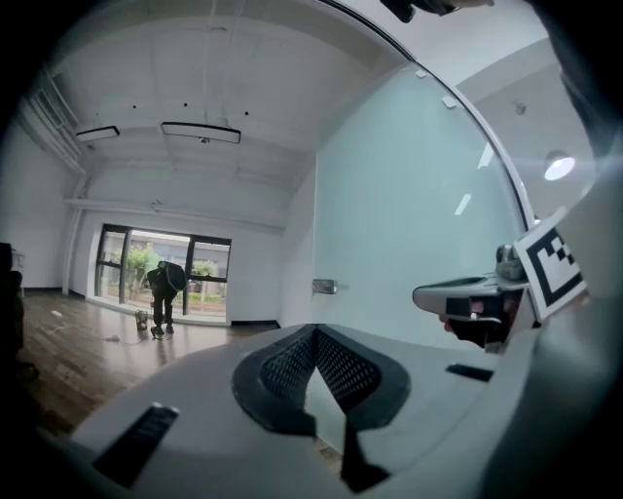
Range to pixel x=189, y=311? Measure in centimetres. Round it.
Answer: 246
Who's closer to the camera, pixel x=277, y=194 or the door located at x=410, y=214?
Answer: door located at x=410, y=214
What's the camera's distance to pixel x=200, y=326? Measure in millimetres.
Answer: 2215
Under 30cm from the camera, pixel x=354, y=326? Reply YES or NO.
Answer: NO
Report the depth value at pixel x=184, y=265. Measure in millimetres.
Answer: 2541
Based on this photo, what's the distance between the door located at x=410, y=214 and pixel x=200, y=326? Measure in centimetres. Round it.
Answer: 344
